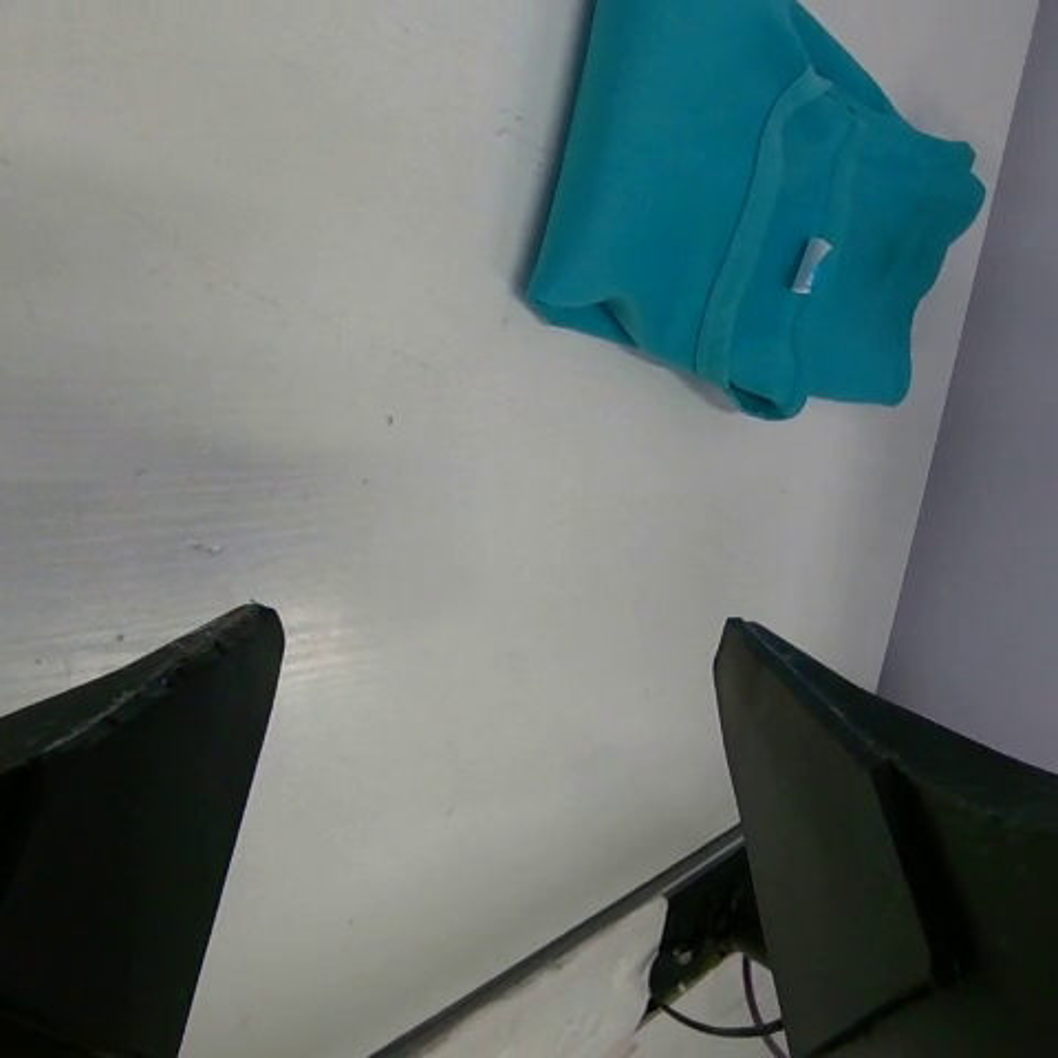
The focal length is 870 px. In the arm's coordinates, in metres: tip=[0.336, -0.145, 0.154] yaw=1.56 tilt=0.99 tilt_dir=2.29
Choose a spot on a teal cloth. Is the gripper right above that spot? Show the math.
Teal cloth: at (732, 137)
Going straight down, the gripper lands at: (127, 497)
Offset right in the image ≈ 0.231 m
Offset up in the image ≈ 0.112 m
Image right, in the arm's axes = (cos(yaw), sin(yaw)) = (cos(1.56), sin(1.56)) = (0.011, 1.000)
Image up, in the arm's axes = (-sin(yaw), cos(yaw)) = (-1.000, 0.011)
Move = offset right × image right + offset up × image up = 0.231 × (0.011, 1.000) + 0.112 × (-1.000, 0.011) = (-0.109, 0.232) m
Target = tip + move = (0.336, -0.145) + (-0.109, 0.232) = (0.227, 0.087) m
Distance to move = √((-0.109)² + 0.232²) = 0.256 m
Lined up (within 0.02 m)? 0.256 ≥ 0.02, so no
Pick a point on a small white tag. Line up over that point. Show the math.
Small white tag: at (821, 247)
Going straight down, the gripper lands at: (127, 497)
Offset right in the image ≈ 0.312 m
Offset up in the image ≈ 0.073 m
Image right, in the arm's axes = (cos(yaw), sin(yaw)) = (cos(1.56), sin(1.56)) = (0.011, 1.000)
Image up, in the arm's axes = (-sin(yaw), cos(yaw)) = (-1.000, 0.011)
Move = offset right × image right + offset up × image up = 0.312 × (0.011, 1.000) + 0.073 × (-1.000, 0.011) = (-0.070, 0.313) m
Target = tip + move = (0.336, -0.145) + (-0.070, 0.313) = (0.266, 0.168) m
Distance to move = √((-0.070)² + 0.313²) = 0.321 m
Lined up already (within 0.02 m)? 0.321 ≥ 0.02, so no
